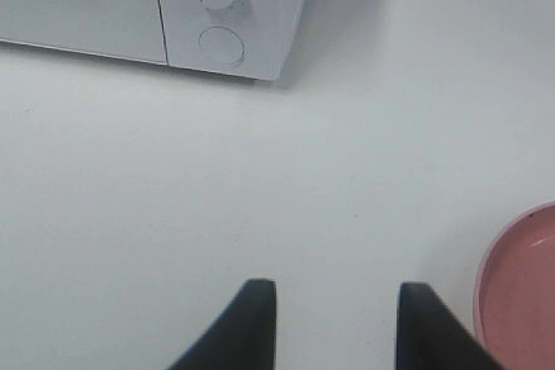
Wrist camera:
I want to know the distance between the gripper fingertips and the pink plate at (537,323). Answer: Approx. 30 centimeters
